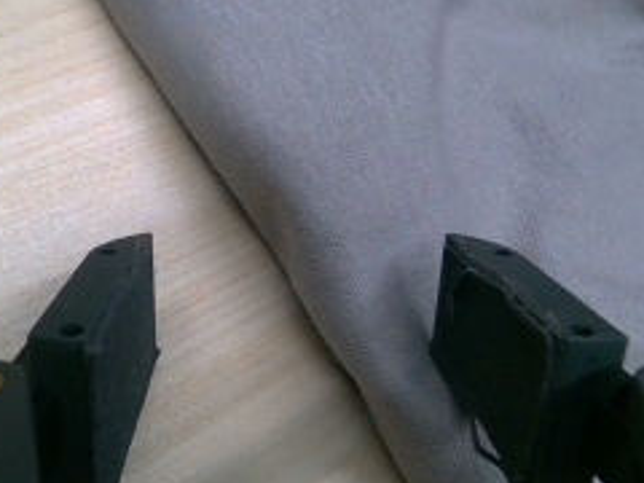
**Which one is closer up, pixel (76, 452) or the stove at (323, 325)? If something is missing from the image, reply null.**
null

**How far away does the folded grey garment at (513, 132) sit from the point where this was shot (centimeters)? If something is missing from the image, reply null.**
14.7 cm

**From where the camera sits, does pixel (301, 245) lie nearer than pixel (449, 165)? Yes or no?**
yes

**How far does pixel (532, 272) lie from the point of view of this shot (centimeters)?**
9.0 cm

